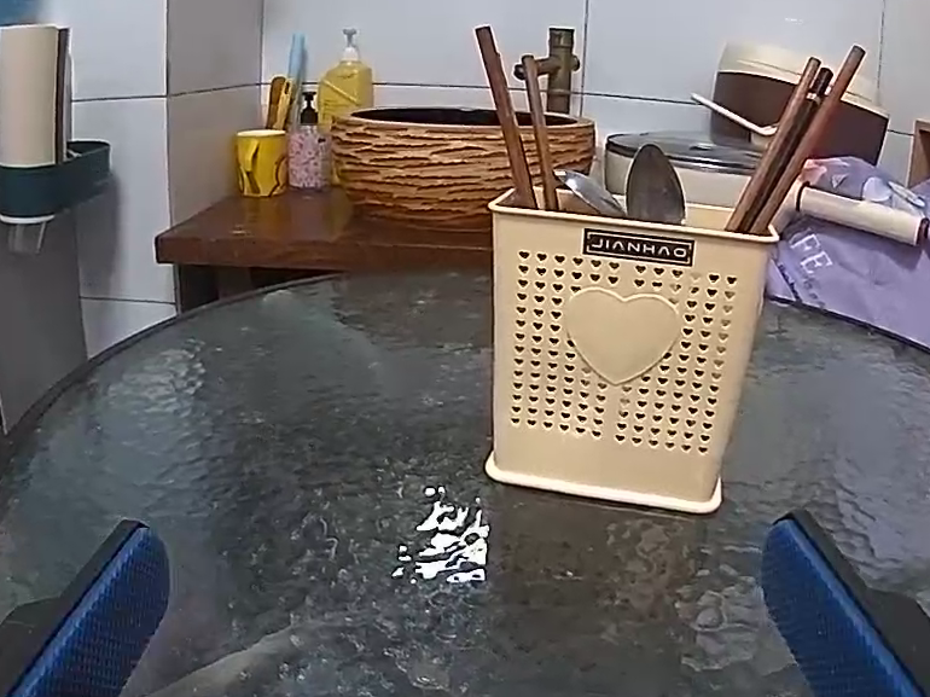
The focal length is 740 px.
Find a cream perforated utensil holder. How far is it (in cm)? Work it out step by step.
Pixel: (626, 327)
Endpoints: (496, 329), (747, 366)
Apparent span = √((747 − 496)² + (366 − 329)²) = 254 px
Real span ≈ 12.9 cm
Distance = focal length × real span ÷ apparent span = 740 × 12.9 ÷ 254 = 37.6 cm
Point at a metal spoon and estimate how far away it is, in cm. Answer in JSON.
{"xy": [652, 191], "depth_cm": 38.0}
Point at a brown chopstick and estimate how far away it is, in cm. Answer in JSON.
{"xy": [780, 147], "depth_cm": 37.7}
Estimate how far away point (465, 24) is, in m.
1.255
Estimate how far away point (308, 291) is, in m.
0.717
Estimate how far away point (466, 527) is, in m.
0.370
